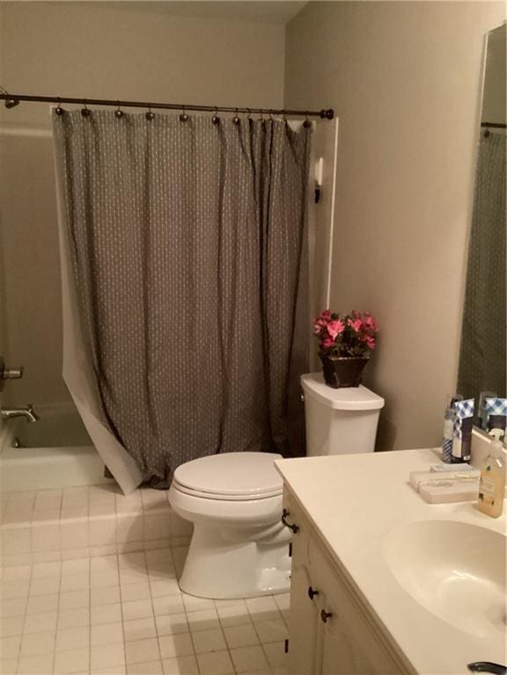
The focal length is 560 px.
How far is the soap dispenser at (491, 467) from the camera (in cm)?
120.5
